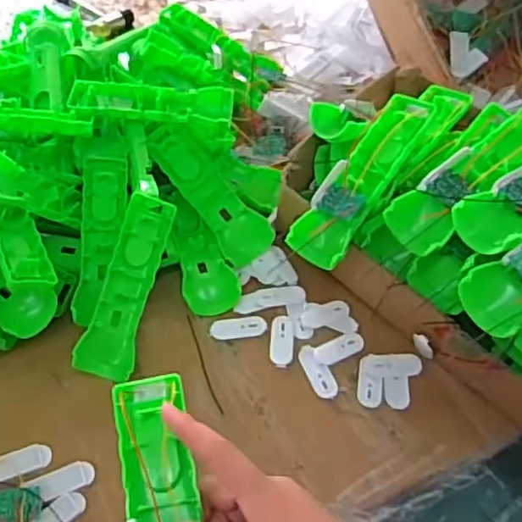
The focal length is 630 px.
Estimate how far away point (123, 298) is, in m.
0.541
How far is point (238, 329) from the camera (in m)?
0.567
